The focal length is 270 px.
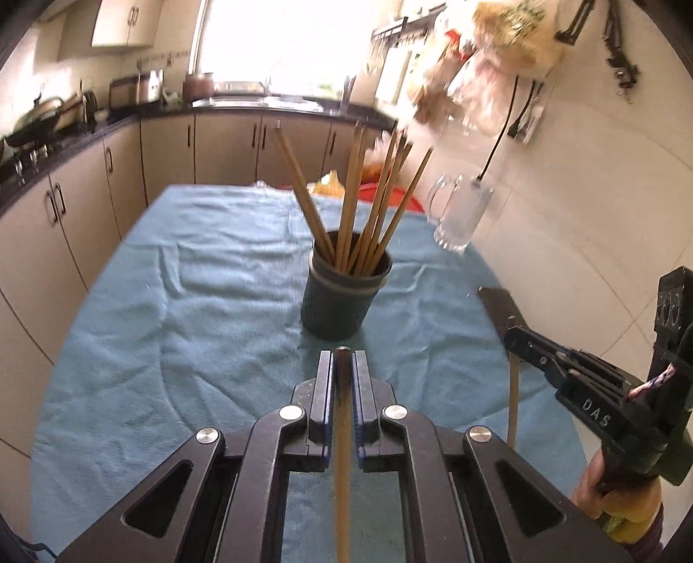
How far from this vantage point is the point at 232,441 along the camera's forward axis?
0.215 feet

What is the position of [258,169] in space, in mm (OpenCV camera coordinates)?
(-485, -625, 1363)

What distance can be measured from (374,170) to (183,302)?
45.32 inches

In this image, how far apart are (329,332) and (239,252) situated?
19.3 cm

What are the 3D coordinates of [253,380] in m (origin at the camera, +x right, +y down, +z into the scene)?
(-0.092, 0.098, 0.247)

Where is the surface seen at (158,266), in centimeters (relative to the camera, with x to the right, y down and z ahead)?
(-26.6, -2.2, 31.7)

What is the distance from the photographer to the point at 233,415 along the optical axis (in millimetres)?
213

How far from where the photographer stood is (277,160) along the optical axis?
1.349 m

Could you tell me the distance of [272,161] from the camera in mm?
1346

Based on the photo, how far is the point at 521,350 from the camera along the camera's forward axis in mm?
161

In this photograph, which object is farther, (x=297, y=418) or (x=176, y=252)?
(x=176, y=252)

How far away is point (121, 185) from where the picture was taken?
3.224 feet

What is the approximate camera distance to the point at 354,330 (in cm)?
31.1

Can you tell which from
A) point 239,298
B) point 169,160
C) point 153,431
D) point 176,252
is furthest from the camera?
point 169,160

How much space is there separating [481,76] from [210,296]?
2.723 feet

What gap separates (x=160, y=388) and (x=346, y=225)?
256 millimetres

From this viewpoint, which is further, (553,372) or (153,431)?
(153,431)

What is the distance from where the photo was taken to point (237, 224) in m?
0.434

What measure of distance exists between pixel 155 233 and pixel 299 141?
3.749 feet

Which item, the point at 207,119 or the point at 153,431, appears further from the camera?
the point at 207,119

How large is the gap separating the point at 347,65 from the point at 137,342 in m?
2.035

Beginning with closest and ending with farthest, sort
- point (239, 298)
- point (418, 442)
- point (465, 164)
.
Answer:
point (418, 442) → point (239, 298) → point (465, 164)

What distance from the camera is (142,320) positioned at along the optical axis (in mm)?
251
